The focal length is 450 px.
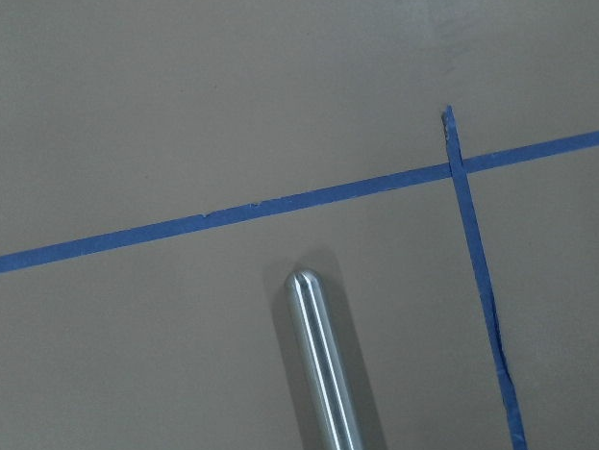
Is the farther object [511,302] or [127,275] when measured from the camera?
[511,302]

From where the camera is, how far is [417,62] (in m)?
0.29

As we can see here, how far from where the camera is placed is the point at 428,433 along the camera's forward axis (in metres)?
0.28

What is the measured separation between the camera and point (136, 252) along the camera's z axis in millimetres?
272

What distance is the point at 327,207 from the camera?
0.933 ft

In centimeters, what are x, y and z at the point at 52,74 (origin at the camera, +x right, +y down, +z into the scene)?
(-15.0, -9.1, 27.2)

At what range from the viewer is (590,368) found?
0.970 ft

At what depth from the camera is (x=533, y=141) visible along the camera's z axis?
0.30 m

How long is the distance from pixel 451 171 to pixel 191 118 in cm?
17.0

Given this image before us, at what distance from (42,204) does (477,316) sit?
0.28 metres

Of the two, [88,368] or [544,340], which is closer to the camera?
[88,368]

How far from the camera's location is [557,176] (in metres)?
0.30

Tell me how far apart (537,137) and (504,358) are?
149 millimetres

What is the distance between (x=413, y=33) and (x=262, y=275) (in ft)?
0.61

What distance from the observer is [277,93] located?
28.4 centimetres

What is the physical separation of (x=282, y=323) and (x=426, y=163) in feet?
0.45

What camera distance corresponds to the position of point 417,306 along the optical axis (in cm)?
28.7

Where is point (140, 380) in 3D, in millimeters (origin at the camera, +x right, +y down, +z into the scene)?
(-96, 94, 269)

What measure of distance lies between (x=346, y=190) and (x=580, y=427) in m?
0.22

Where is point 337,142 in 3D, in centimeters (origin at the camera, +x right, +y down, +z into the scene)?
(2.5, -5.3, 28.7)
